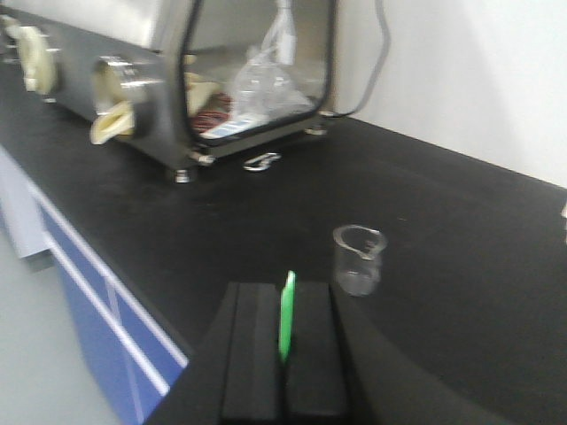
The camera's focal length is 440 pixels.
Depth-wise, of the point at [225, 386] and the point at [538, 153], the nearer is the point at [225, 386].
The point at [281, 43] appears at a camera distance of 88.2 cm.
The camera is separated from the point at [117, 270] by 59.3 cm.
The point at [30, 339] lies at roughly 145.6 cm from the camera.
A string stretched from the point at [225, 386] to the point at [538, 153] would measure 93.5 cm.
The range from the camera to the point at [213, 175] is 83.5 cm.
